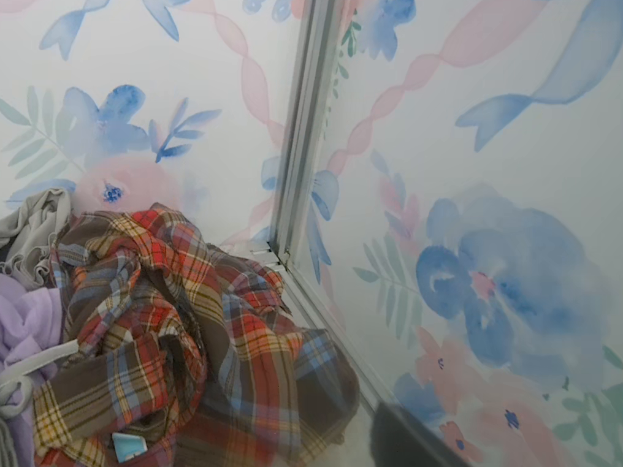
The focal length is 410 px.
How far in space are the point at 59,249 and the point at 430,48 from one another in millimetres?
375

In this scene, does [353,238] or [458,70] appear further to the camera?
[353,238]

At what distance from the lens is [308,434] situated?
0.338m

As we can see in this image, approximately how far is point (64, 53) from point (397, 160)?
372 mm

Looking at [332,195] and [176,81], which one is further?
[332,195]

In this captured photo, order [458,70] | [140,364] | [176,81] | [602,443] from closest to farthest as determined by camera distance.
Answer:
[140,364]
[602,443]
[458,70]
[176,81]

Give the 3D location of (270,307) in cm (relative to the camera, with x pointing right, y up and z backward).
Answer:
(-4.6, -7.2, -44.7)

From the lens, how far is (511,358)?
40.1cm

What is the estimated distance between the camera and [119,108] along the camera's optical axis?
444 millimetres

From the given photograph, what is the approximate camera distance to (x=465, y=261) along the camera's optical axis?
1.382 feet

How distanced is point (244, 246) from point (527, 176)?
1.171ft

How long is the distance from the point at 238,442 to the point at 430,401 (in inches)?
8.48

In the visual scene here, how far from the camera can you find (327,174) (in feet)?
1.880

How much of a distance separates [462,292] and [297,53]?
1.019 ft

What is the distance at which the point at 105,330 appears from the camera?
0.272m

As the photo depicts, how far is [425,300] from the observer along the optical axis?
467 millimetres

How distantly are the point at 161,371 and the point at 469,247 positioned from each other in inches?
10.93

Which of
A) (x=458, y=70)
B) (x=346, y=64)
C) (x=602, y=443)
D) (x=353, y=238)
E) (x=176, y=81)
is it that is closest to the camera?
(x=602, y=443)

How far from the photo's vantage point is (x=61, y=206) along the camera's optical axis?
0.425 metres

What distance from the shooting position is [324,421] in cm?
35.6

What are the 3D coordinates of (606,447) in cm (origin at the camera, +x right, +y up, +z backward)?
(17.8, -12.6, -35.7)

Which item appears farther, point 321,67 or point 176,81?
point 321,67

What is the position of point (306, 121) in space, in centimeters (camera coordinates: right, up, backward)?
(-1.0, 13.8, -55.3)
